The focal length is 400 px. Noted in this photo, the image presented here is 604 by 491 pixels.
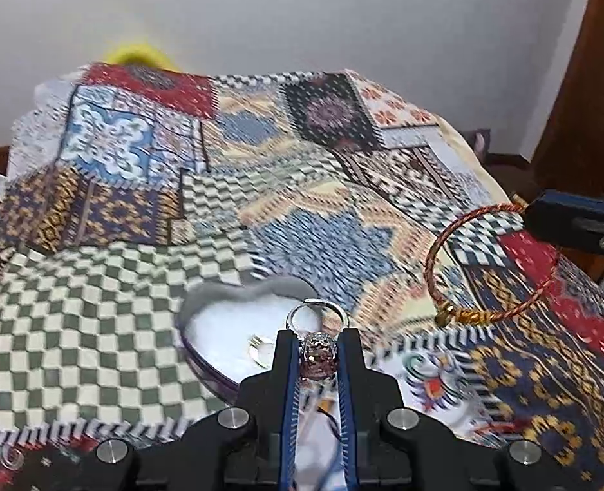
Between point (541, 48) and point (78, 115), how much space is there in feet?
7.01

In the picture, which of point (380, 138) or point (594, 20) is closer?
point (380, 138)

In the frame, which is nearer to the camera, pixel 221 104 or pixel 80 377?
pixel 80 377

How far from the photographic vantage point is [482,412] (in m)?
0.22

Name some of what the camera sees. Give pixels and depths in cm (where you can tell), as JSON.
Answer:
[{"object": "small gold ring", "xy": [261, 342]}, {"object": "dark stone", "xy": [318, 356], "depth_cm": 12.4}, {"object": "bracelet", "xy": [449, 308]}, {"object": "patchwork bedspread", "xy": [294, 187], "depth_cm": 44.3}, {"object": "heart-shaped purple box", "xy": [216, 307], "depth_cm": 28.3}]

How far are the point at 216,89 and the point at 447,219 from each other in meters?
0.54

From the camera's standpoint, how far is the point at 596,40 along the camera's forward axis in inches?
54.90

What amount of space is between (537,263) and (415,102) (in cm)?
147.4

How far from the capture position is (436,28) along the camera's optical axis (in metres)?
1.44

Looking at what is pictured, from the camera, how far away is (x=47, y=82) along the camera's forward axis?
544 millimetres

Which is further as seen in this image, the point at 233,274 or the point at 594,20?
the point at 594,20

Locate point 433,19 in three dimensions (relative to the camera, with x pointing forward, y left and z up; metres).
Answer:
(1.405, -0.544, 0.951)

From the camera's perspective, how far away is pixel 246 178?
0.52 metres

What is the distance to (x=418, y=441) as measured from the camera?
0.231 feet

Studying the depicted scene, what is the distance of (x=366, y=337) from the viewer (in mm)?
278

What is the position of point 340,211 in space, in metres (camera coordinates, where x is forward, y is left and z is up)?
(0.404, -0.040, 0.035)

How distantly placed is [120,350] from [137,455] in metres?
0.22

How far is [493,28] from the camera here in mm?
1492
